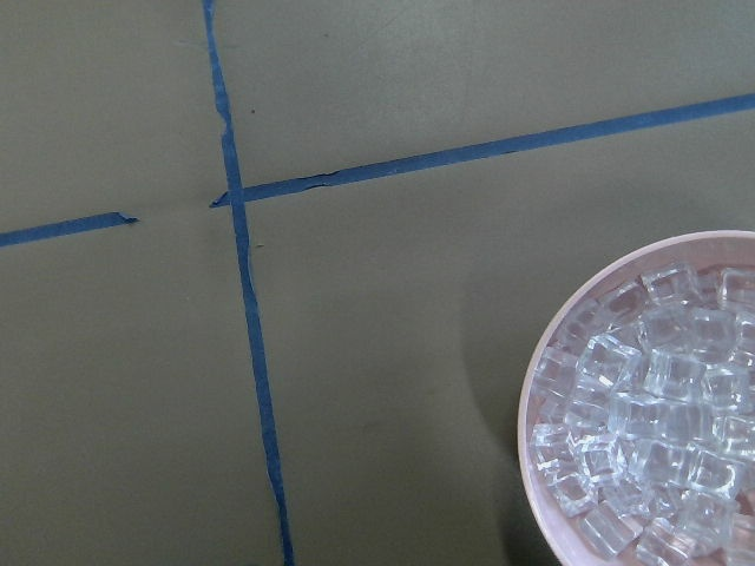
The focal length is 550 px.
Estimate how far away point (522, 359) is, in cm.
36.2
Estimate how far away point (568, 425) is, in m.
0.307
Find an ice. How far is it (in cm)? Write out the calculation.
Position in the image: (609, 533)
Opposite edges: (592, 510), (627, 545)
Size in the image = √((627 − 592)² + (545 − 510)²) = 49 px
Actual size ≈ 2.7 cm
Distance = focal length × actual size / size in the image = 550 × 2.7 / 49 = 30.3 cm
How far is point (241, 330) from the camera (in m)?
0.379
